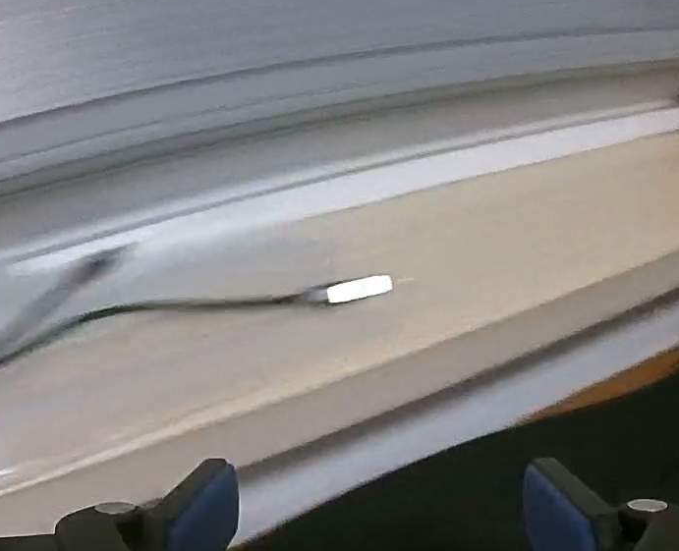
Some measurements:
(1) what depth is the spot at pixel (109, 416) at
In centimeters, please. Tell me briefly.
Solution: It's 25.4 cm away.
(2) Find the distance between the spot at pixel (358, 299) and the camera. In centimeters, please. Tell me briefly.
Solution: 32.0 cm or so.
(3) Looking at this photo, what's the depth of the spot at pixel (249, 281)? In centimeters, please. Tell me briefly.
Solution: Somewhere near 33.0 cm.
